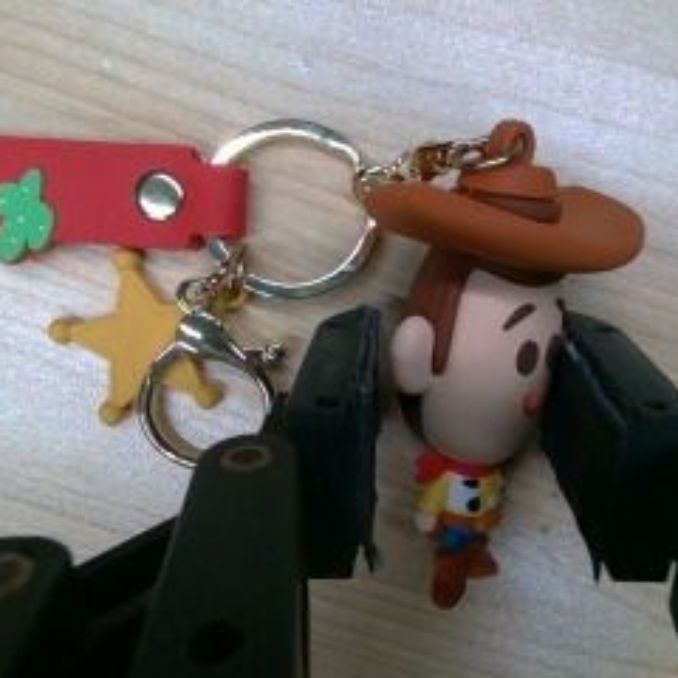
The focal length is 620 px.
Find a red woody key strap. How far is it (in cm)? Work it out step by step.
Location: (18, 190)
Edges: (24, 259), (32, 138)
Apparent size = √((32 - 24)² + (259 - 138)²) = 121 px
Real size ≈ 1.9 cm
Distance from the camera = focal length · real size / apparent size = 620 · 1.9 / 121 = 9.7 cm
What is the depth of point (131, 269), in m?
0.10
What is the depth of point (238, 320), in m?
0.11
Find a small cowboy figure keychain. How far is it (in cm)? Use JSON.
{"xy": [518, 233], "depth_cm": 7.4}
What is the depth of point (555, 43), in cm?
10.6
